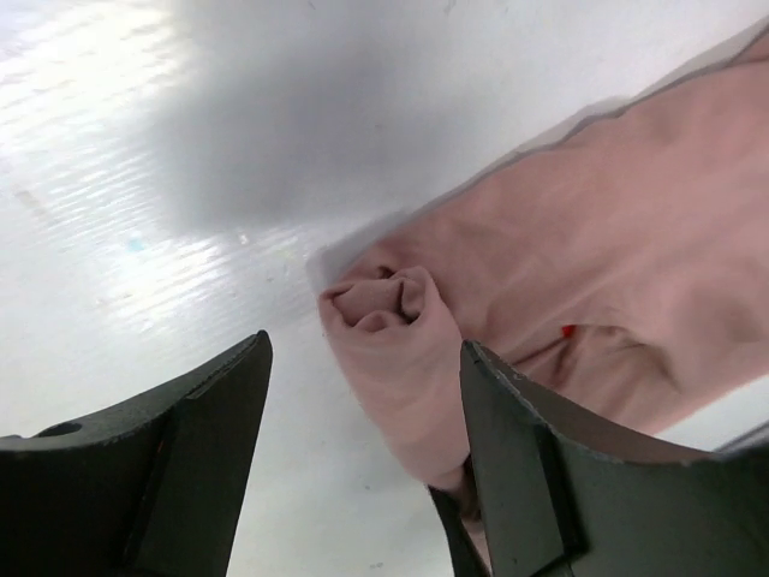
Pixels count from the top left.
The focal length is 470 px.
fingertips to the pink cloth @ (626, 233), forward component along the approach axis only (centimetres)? 8.7 cm
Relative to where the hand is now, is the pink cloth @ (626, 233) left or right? Right
